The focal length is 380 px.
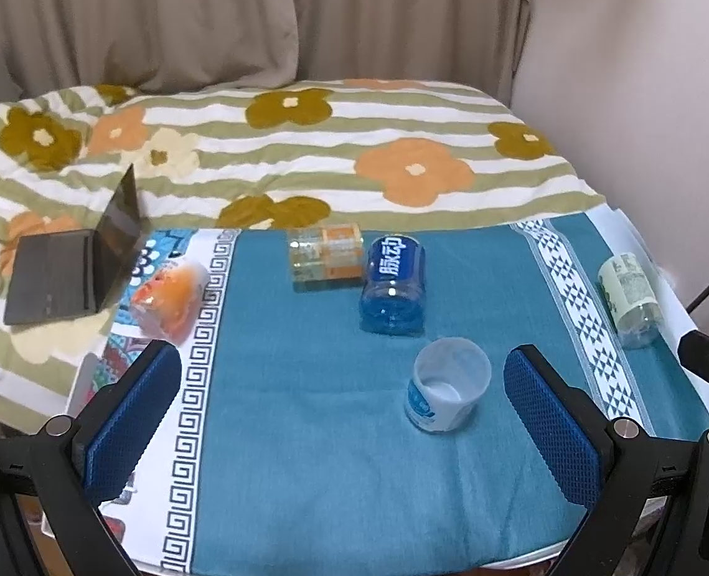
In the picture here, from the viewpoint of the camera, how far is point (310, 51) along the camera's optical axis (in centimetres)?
124.9

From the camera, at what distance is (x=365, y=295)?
36.7 centimetres

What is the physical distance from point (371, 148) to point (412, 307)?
696 millimetres

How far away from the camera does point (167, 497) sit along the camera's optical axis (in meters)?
0.272

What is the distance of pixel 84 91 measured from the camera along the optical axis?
1046 mm

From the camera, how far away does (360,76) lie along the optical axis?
4.456ft

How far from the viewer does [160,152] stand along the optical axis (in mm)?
932

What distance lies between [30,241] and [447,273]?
90.0cm

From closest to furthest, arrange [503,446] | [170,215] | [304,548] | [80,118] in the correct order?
[304,548]
[503,446]
[170,215]
[80,118]

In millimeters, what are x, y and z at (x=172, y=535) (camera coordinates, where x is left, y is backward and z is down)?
(150, -250, 218)

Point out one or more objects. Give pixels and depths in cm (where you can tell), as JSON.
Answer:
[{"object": "blue tablecloth", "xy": [322, 451], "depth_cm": 31.7}, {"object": "open laptop", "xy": [77, 264], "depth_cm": 67.4}, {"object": "small clear plastic cup", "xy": [446, 383]}, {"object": "flowered bedspread", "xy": [347, 146], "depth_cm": 94.8}]

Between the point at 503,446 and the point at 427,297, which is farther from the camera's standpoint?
the point at 427,297

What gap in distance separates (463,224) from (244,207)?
0.476 meters

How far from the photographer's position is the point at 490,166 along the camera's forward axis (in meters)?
0.924

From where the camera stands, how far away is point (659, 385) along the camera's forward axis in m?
0.343

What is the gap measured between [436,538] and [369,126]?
994 mm

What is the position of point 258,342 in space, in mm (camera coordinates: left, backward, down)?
(98, -384, 57)

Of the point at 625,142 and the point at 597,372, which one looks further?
the point at 625,142
